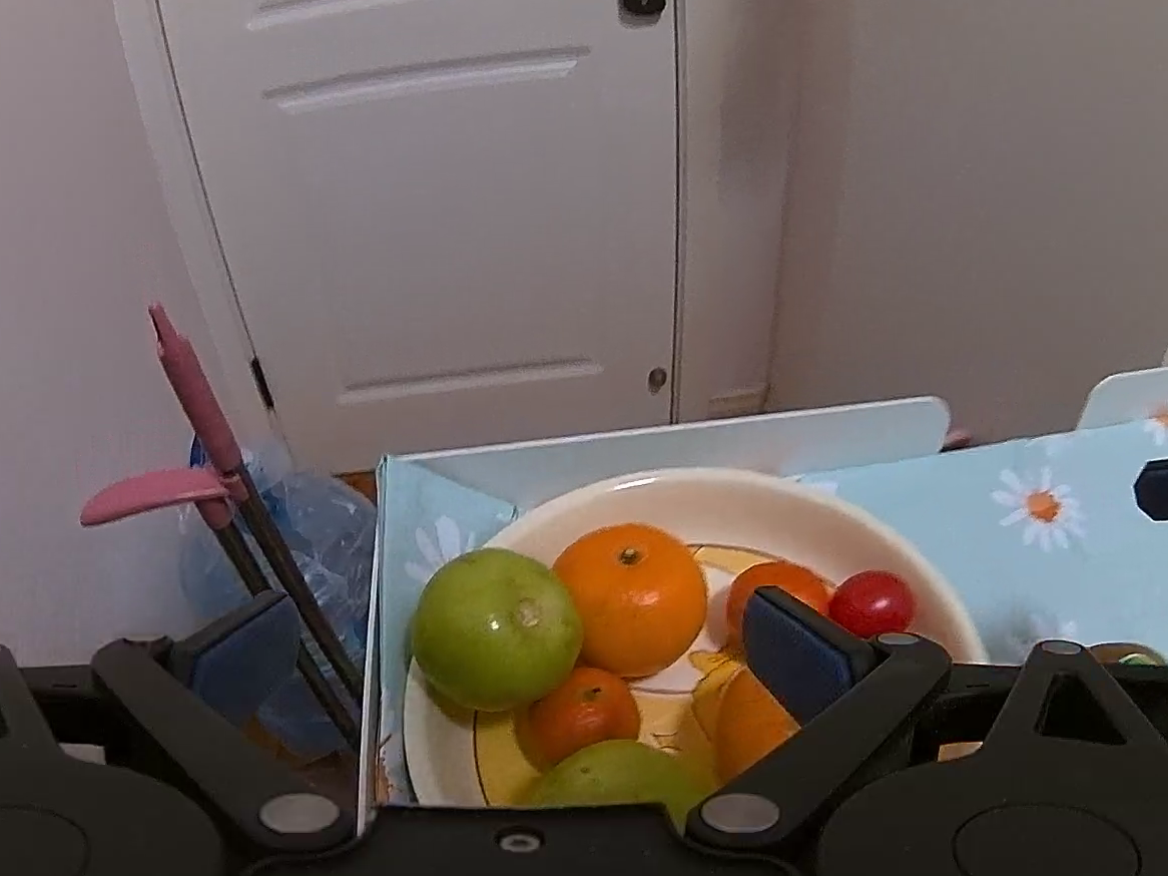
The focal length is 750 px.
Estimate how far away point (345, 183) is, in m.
1.102
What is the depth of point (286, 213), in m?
1.124
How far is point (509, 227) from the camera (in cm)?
117.4
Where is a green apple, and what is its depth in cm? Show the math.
Pixel: (493, 636)
Edge pixels: (418, 667), (567, 593)
Apparent span = √((567 - 418)² + (667 - 593)²) = 166 px
Actual span ≈ 5.1 cm
Distance from the camera = focal length × actual span / apparent span = 750 × 5.1 / 166 = 23.0 cm
